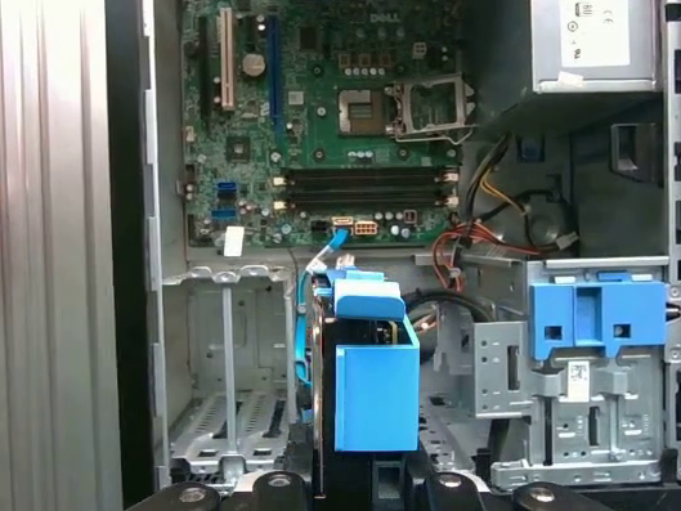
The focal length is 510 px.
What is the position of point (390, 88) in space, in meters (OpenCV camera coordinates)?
(0.044, -0.148, 0.450)

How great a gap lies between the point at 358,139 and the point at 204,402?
26.6 cm

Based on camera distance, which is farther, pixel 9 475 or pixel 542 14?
pixel 9 475

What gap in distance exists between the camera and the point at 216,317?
468 mm

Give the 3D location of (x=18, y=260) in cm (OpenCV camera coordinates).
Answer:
(-30.0, 0.5, 46.3)

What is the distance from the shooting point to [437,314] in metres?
0.42

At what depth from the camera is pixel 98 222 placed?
1.526ft

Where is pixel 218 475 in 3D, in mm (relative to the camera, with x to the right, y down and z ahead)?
(-76, 137, 315)

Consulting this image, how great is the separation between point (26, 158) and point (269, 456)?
1.172 feet

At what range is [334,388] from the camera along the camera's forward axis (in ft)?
0.41

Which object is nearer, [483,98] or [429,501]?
[429,501]

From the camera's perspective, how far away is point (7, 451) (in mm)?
469

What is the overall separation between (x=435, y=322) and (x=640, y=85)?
0.725ft

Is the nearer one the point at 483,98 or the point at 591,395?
the point at 591,395

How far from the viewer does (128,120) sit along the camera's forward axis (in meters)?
0.29

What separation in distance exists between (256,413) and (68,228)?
24.8cm

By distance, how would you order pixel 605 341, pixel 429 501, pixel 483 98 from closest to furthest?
1. pixel 429 501
2. pixel 605 341
3. pixel 483 98

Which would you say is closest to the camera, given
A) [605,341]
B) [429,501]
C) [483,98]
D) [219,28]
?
[429,501]

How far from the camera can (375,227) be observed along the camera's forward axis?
446 mm

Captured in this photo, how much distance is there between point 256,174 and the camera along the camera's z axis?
1.478ft

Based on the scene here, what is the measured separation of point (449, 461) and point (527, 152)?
0.924ft

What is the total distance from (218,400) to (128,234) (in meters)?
0.20

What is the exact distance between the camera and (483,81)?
409 mm
